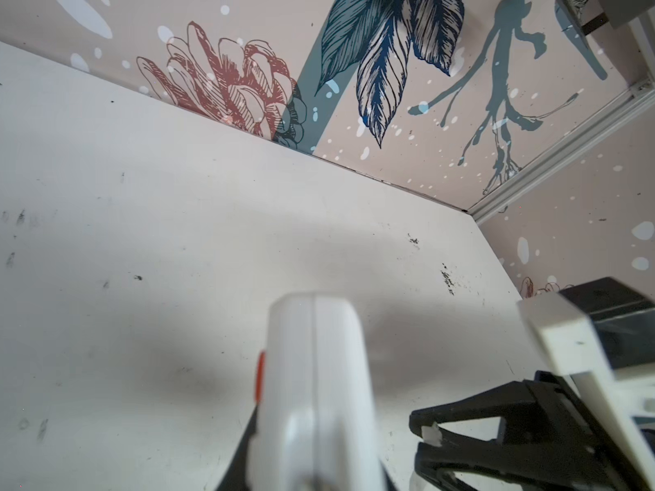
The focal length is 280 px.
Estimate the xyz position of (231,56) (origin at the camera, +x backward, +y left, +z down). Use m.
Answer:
(-0.383, 0.139, -0.256)

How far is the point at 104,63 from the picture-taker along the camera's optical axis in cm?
33.9

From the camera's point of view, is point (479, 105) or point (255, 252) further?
point (479, 105)

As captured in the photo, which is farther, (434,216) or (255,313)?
(434,216)

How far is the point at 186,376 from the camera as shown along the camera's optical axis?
0.22m

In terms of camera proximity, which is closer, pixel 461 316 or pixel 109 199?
pixel 109 199

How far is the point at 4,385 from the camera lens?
0.510 ft

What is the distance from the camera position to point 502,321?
1.893 ft

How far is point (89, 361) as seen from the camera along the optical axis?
0.18 metres

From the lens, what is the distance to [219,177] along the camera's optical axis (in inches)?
13.70

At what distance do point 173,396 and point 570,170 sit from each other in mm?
897

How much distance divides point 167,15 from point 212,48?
61mm

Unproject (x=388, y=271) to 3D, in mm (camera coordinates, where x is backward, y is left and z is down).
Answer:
(-452, -94, 37)

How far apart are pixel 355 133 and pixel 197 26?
1.014ft

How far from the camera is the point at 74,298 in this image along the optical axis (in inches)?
7.76

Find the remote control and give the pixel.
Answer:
(311,404)

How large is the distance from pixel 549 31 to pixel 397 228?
1.285 feet

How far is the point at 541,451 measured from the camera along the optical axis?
0.16m
